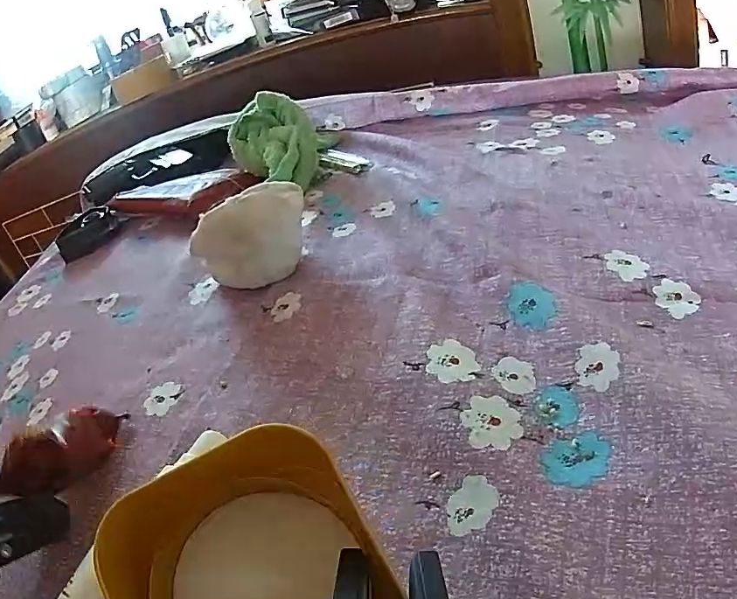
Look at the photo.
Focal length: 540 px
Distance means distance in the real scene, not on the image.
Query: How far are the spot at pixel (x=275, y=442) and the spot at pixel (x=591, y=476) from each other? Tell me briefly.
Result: Around 10.5 centimeters.
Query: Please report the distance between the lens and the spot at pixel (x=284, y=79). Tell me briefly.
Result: About 73.7 centimeters from the camera.
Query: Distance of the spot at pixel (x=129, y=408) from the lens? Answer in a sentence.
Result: Its depth is about 25.0 centimeters.
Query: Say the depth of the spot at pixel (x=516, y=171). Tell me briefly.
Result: Somewhere near 35.5 centimeters.
